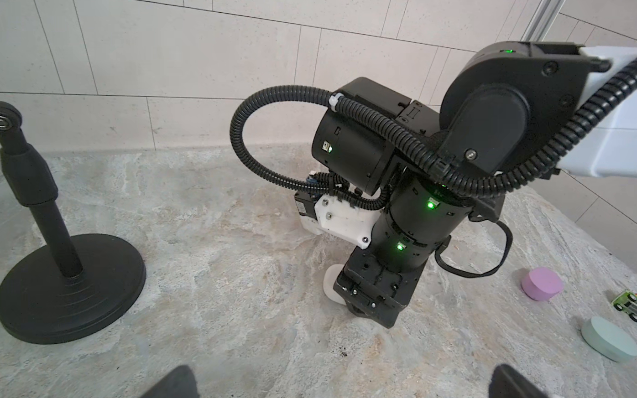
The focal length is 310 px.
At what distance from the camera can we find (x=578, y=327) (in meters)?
0.38

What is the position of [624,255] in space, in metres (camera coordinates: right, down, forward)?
(0.629, 0.109, 0.571)

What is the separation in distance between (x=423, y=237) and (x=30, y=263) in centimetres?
37.3

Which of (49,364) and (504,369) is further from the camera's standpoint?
(49,364)

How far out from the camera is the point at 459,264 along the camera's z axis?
1.396 ft

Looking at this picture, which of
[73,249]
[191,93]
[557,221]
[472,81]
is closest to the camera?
[472,81]

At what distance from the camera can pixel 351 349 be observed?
31.1 cm

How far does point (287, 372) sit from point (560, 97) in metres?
0.29

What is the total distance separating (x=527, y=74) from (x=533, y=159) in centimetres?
4.4

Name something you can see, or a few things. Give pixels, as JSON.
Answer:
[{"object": "case", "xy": [330, 289]}]

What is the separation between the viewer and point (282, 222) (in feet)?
1.38

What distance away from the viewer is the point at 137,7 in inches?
16.83

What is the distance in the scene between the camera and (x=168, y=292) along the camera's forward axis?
0.33 meters

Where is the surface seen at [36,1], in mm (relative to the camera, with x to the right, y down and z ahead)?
(-333, -223, 397)

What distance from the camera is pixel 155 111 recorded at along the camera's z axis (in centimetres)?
51.2

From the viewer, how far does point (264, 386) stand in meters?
0.28

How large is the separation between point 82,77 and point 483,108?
0.52 meters

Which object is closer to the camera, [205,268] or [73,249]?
[73,249]
